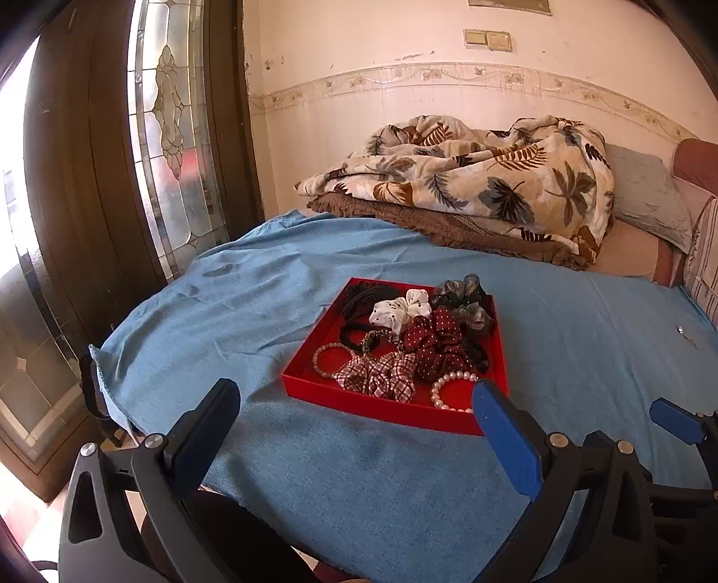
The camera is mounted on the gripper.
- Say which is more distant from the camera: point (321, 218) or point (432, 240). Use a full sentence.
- Checking point (321, 218) against point (432, 240), the farther from the camera turns out to be point (321, 218).
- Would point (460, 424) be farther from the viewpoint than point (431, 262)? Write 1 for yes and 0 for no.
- 0
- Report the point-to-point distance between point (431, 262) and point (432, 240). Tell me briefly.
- The 3D distance between point (431, 262) and point (432, 240) comes to 133 millimeters.
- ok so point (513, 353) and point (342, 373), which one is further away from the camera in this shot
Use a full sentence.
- Between point (513, 353) and point (342, 373), the greater distance from the camera belongs to point (513, 353).
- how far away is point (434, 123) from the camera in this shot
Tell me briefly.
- The camera sees point (434, 123) at a depth of 754 millimeters.
